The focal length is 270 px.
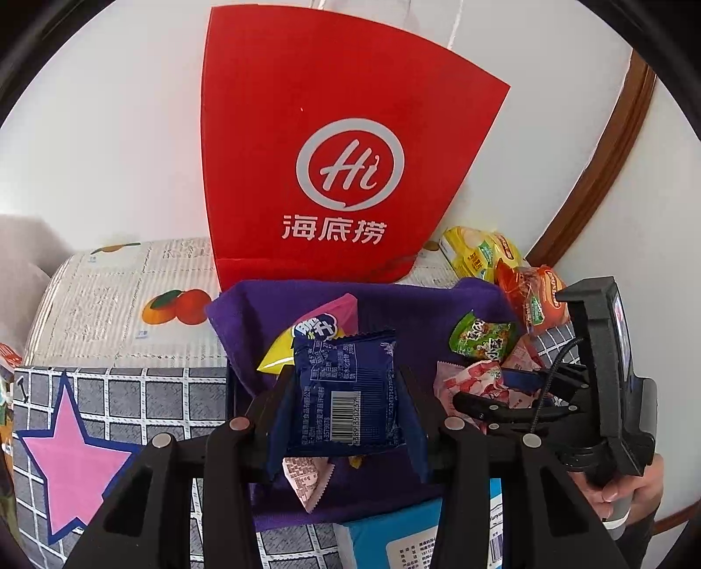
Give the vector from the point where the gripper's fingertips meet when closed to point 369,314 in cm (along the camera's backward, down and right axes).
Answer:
(-15.0, -2.5, 2.4)

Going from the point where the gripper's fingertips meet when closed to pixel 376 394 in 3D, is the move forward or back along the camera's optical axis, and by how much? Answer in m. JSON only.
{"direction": "back", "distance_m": 0.024}

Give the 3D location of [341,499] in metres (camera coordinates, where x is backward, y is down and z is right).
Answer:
(-0.162, 0.145, -0.004)

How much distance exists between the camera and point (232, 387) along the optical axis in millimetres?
186

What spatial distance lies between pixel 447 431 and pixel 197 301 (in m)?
0.272

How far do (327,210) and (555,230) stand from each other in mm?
599

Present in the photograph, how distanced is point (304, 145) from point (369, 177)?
0.059 meters

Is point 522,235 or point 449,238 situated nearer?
point 449,238

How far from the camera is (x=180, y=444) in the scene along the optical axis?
67mm

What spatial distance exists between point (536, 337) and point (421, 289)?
0.746 feet

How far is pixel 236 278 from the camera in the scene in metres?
0.258

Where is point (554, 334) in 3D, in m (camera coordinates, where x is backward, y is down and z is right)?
(-0.365, 0.051, 0.361)

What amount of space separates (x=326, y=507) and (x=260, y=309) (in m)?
0.180

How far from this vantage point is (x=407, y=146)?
6.97 inches

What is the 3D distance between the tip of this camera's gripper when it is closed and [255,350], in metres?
0.117

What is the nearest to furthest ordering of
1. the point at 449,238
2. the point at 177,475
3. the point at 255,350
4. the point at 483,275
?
the point at 177,475
the point at 255,350
the point at 483,275
the point at 449,238

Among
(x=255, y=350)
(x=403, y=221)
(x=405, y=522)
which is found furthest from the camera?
(x=403, y=221)

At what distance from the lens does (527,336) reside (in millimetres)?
253

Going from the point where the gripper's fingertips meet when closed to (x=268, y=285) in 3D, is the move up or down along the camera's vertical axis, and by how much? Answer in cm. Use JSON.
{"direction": "up", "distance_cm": 5.3}

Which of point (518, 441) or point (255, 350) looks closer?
point (518, 441)

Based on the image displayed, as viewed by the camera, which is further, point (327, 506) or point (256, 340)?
point (256, 340)

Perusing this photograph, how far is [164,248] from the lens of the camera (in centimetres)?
29.2

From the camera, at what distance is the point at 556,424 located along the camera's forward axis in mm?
117

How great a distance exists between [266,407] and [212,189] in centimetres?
17.1

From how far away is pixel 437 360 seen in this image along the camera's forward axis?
0.895ft

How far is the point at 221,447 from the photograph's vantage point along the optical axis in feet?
0.204

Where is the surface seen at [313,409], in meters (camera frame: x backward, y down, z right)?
(-0.101, 0.041, -0.013)
